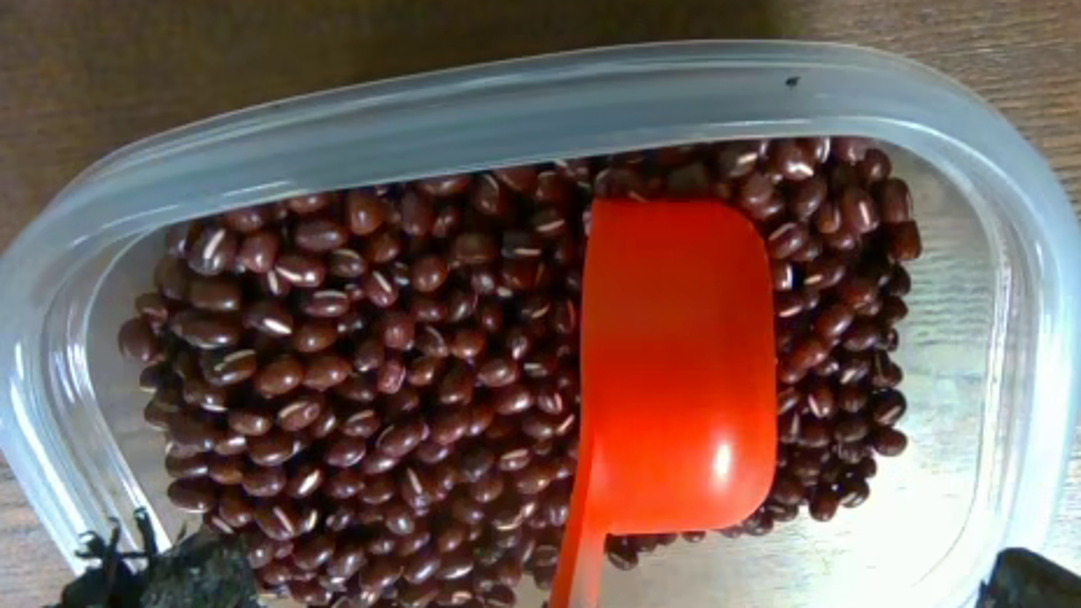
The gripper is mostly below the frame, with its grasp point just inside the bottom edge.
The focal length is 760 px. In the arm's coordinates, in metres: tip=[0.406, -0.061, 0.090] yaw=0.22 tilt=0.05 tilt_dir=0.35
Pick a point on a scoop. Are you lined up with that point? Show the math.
Scoop: pixel (676, 362)
Going straight down, the gripper lands at: (620, 494)
Gap right in the image ~ 0.008 m
Gap up in the image ~ 0.018 m
Image right, in the arm's axes = (cos(yaw), sin(yaw)) = (cos(0.22), sin(0.22)) = (0.976, 0.218)
Image up, in the arm's axes = (-sin(yaw), cos(yaw)) = (-0.218, 0.976)
Move = gap right * image right + gap up * image up = 0.008 * (0.976, 0.218) + 0.018 * (-0.218, 0.976) = (0.004, 0.019) m
Goal = tip + move = (0.406, -0.061) + (0.004, 0.019) = (0.410, -0.042) m
Distance to move = sqrt(0.004**2 + 0.019**2) = 0.019 m
Lined up (within 0.02 m)? 0.019 < 0.02, so yes
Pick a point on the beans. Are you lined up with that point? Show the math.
Beans: pixel (355, 399)
Going straight down, the gripper lands at: (620, 494)
Gap right in the image ~ -0.044 m
Gap up in the image ~ 0.003 m
Image right, in the arm's axes = (cos(yaw), sin(yaw)) = (cos(0.22), sin(0.22)) = (0.976, 0.218)
Image up, in the arm's axes = (-sin(yaw), cos(yaw)) = (-0.218, 0.976)
Move = gap right * image right + gap up * image up = -0.044 * (0.976, 0.218) + 0.003 * (-0.218, 0.976) = (-0.044, -0.007) m
Goal = tip + move = (0.406, -0.061) + (-0.044, -0.007) = (0.362, -0.068) m
Distance to move = sqrt((-0.044)**2 + (-0.007)**2) = 0.045 m
Lined up (within 0.02 m)? 0.045 >= 0.02, so no
